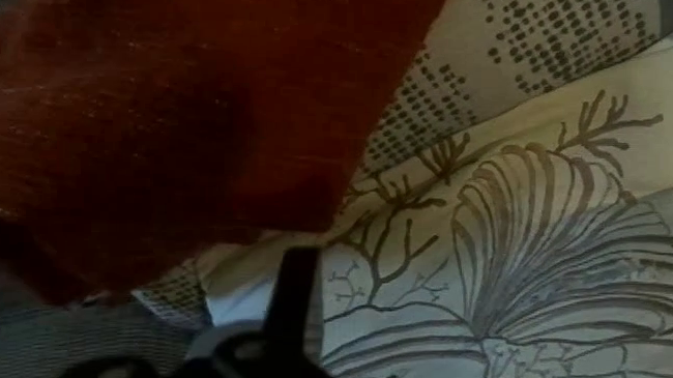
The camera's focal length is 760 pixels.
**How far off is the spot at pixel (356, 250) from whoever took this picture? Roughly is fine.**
around 20 inches

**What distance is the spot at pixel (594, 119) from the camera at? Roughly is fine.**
around 19 inches

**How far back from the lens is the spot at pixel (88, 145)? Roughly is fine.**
around 15 inches

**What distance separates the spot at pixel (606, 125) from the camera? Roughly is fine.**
around 19 inches

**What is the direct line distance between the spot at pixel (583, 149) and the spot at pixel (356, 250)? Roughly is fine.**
around 6 inches

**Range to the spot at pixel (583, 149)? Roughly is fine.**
around 19 inches

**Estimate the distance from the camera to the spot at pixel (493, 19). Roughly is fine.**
around 18 inches

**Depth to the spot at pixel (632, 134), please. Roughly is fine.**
around 18 inches

